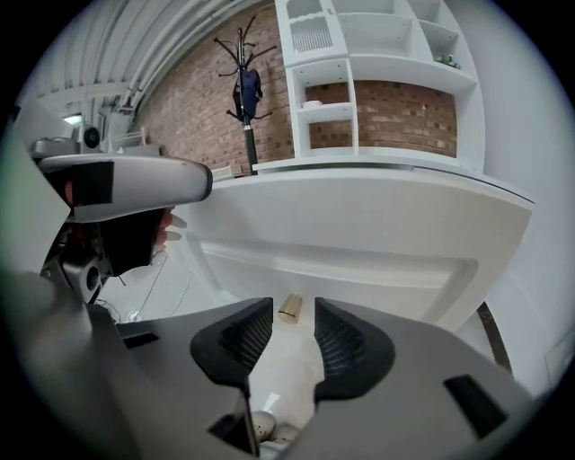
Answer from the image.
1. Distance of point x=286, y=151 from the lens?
Roughly 0.933 metres.
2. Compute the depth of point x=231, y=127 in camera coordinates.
Roughly 0.973 metres.
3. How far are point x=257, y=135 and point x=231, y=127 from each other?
Roughly 0.301 metres.
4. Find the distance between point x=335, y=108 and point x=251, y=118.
Roughly 0.456 metres.
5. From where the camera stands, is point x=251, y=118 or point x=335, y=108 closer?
Point x=335, y=108.
